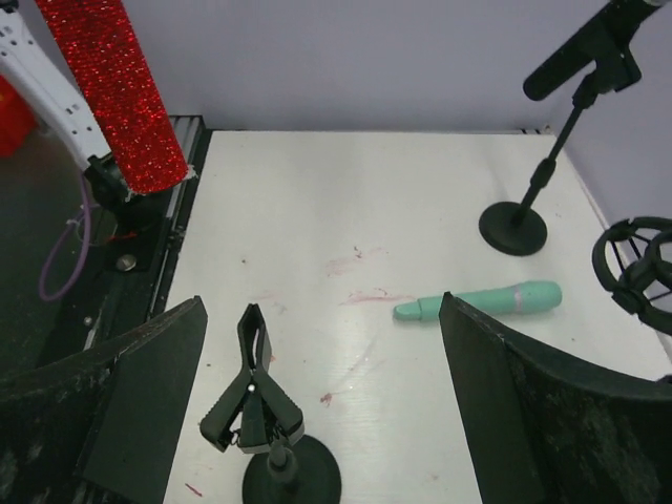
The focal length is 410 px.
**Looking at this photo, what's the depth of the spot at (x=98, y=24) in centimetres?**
21.0 centimeters

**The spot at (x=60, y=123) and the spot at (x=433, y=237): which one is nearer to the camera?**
the spot at (x=60, y=123)

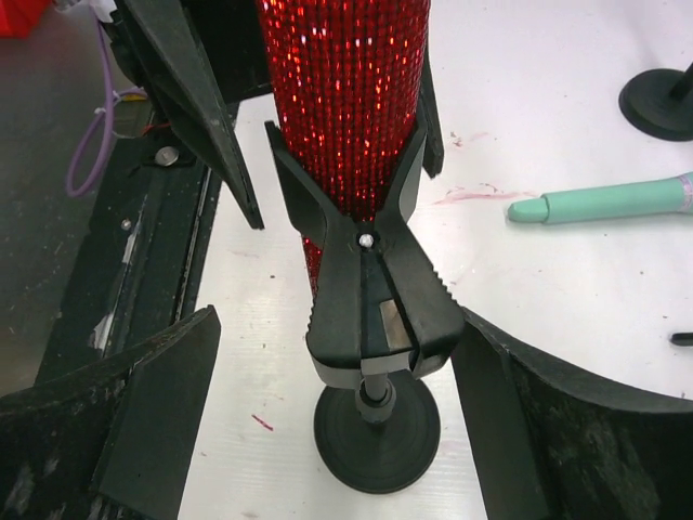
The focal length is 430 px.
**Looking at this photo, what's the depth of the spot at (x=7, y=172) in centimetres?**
54.1 centimeters

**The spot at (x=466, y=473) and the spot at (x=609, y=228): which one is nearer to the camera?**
the spot at (x=466, y=473)

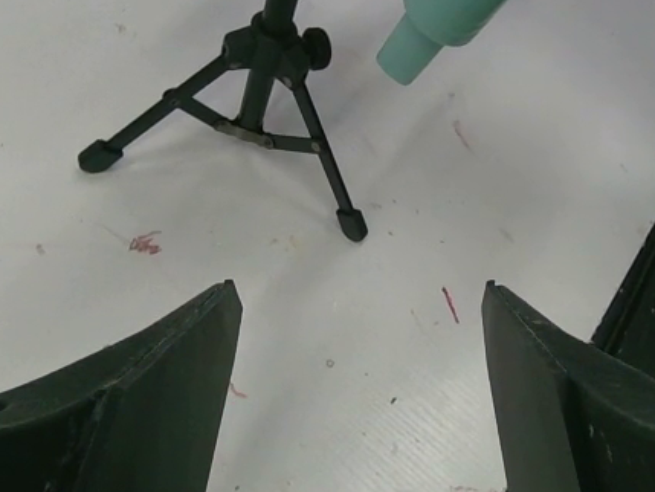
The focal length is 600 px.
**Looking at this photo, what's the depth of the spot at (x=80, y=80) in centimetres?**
36.6 centimeters

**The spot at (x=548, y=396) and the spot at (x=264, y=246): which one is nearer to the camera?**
the spot at (x=548, y=396)

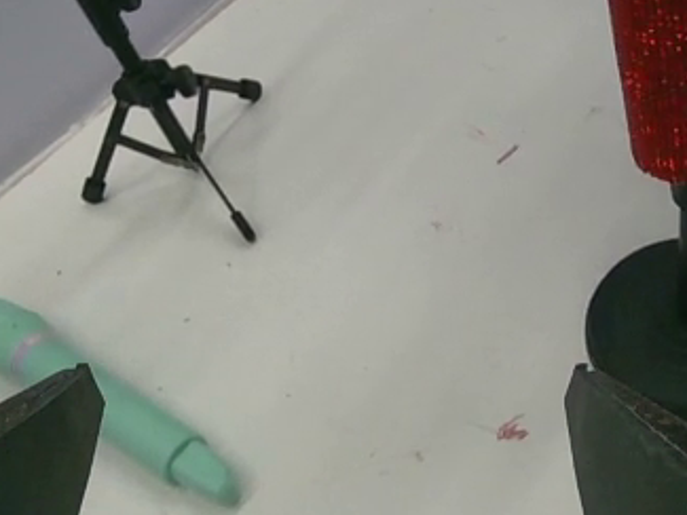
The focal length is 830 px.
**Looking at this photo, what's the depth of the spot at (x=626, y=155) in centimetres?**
51.7 centimeters

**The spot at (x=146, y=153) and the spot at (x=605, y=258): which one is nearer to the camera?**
the spot at (x=605, y=258)

